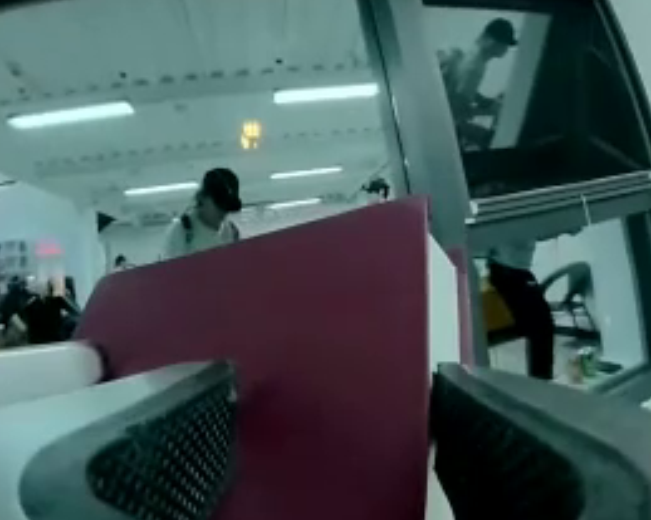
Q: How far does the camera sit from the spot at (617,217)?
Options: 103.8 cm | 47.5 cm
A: 103.8 cm
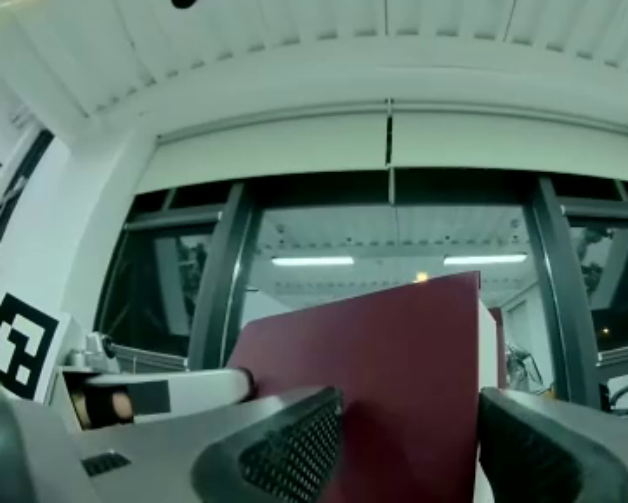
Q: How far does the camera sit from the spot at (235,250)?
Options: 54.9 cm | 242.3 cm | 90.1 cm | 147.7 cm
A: 147.7 cm
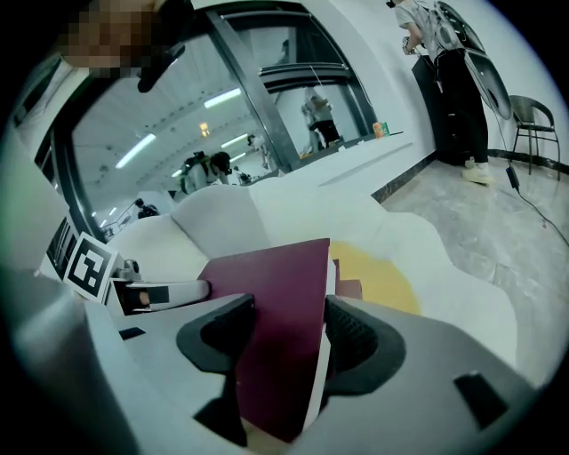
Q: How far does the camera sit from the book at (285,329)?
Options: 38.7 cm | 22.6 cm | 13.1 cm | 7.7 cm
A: 7.7 cm
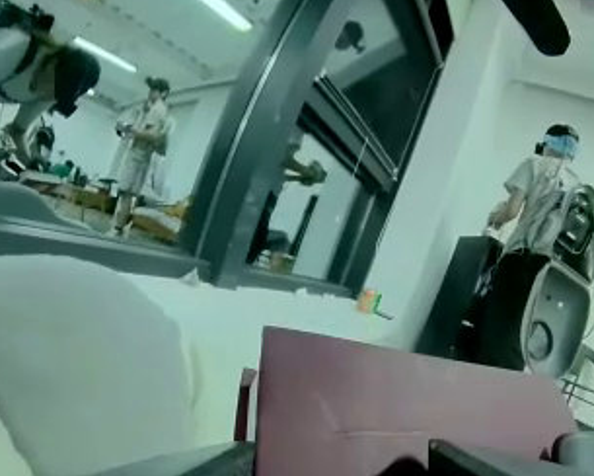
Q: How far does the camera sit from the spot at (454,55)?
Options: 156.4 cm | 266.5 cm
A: 156.4 cm
